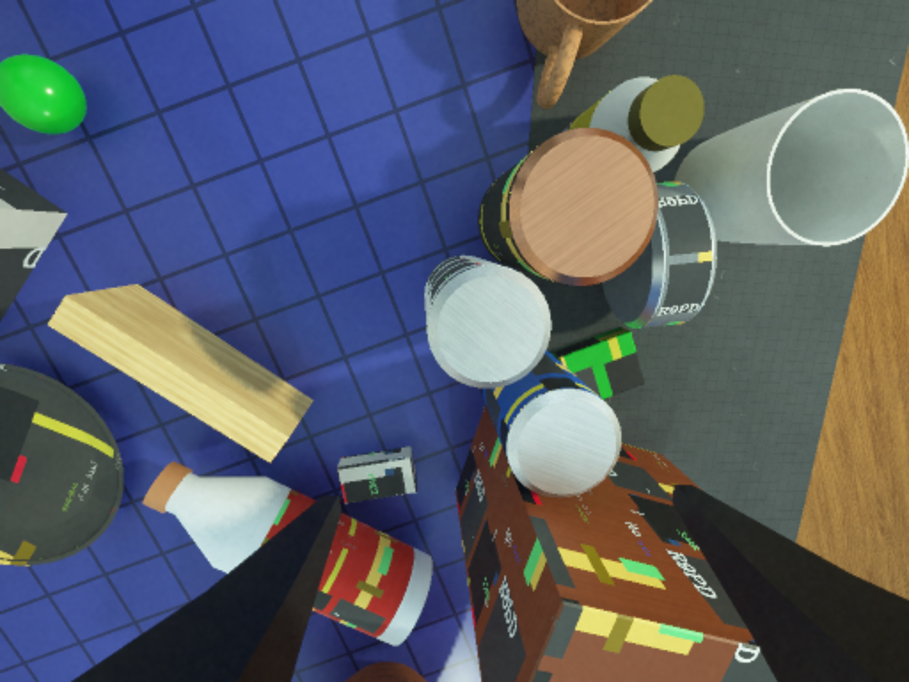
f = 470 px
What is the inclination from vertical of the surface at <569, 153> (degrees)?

90°.

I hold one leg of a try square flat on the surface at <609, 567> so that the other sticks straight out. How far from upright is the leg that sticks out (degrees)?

90°.

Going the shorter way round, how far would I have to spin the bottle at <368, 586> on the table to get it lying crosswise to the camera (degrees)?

31°.

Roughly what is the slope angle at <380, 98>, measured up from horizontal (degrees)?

0°.

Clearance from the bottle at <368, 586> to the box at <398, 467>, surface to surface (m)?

0.007 meters.

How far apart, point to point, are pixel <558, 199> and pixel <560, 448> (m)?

0.108 meters.

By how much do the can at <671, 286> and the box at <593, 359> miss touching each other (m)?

0.014 meters.

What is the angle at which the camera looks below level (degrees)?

77°.

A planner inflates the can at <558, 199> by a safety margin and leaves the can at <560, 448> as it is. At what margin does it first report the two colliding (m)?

0.044 meters.

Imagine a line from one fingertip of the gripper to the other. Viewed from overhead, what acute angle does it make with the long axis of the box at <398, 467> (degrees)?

6°.

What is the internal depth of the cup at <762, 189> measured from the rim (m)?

0.090 meters.

